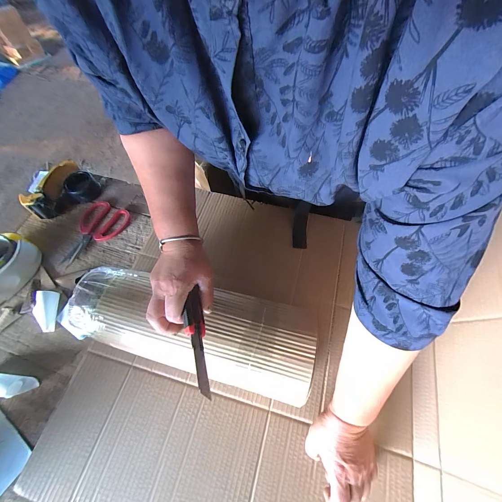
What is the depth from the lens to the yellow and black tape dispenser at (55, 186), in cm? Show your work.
Edges: (21, 205), (92, 175)
Real size across the view ≈ 20.0 cm
Apparent size = √((92 - 21)² + (205 - 175)²) = 77 px
Focal length ≈ 250 px
Distance = focal length × real size / apparent size = 250 × 20.0 / 77 = 64.9 cm
